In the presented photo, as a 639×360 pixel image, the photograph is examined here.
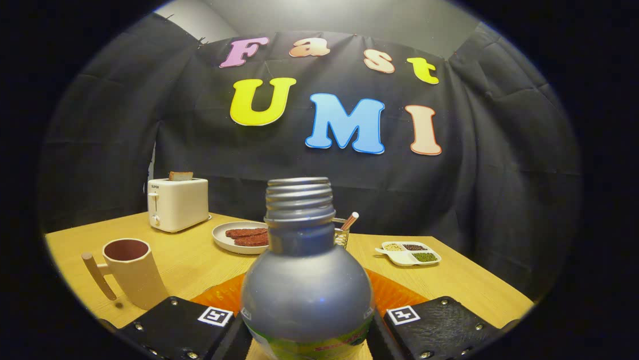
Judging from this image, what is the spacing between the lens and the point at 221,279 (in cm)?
23.6

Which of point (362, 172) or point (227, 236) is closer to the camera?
point (227, 236)

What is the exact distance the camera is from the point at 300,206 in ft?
0.246

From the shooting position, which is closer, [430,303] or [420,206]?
[430,303]

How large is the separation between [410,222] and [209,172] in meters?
0.929

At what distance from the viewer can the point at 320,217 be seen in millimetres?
75

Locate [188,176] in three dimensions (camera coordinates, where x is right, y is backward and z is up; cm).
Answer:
(-44.1, -52.3, 2.5)

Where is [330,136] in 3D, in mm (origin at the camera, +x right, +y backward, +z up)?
(45, -747, 204)

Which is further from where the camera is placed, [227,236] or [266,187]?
[266,187]

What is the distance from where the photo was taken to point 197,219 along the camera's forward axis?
1.693ft

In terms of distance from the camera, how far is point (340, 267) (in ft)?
0.244

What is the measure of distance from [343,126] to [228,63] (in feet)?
2.744

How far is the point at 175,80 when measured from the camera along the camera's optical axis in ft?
2.559

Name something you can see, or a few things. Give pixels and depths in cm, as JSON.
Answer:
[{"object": "divided dish", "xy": [408, 255], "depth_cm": 40.4}, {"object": "wooden table", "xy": [188, 261], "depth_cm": 27.1}, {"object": "white toaster", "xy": [177, 203], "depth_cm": 42.3}]

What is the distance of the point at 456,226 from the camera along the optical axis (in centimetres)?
64.4

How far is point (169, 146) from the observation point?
0.770 meters

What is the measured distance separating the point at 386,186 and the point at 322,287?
71.8 centimetres

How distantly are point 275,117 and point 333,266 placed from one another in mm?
791
